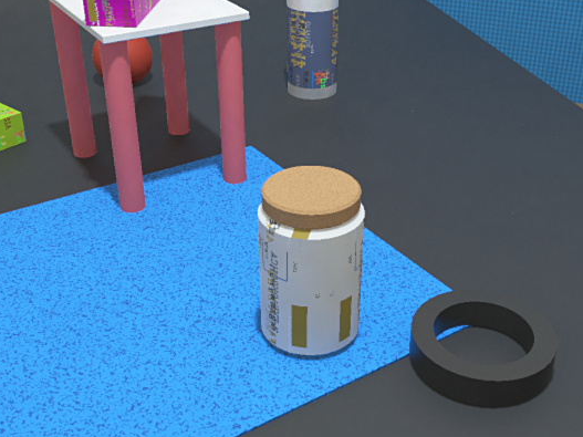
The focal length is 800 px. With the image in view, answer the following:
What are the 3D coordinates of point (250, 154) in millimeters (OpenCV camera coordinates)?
(-46, -73, 921)

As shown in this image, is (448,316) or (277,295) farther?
(448,316)

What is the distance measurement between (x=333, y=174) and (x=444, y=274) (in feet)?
0.585

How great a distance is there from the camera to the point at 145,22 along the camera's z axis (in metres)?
0.738

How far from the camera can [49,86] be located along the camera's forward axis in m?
1.106

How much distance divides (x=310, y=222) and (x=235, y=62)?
0.293 meters

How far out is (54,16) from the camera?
83.5 cm

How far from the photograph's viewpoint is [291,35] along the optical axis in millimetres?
1038

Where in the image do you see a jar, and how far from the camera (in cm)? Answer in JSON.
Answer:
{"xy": [310, 259], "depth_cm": 56.7}

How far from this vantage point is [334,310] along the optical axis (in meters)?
0.595

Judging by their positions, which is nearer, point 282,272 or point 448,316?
point 282,272

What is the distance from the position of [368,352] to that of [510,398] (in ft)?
0.372

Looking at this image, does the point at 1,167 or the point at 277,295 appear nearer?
the point at 277,295

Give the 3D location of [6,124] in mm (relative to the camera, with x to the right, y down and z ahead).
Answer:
(-323, -107, 929)

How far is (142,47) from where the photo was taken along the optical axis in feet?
3.539

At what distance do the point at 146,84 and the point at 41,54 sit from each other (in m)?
0.211

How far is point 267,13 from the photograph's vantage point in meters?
1.399

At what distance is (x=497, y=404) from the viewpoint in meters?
0.569
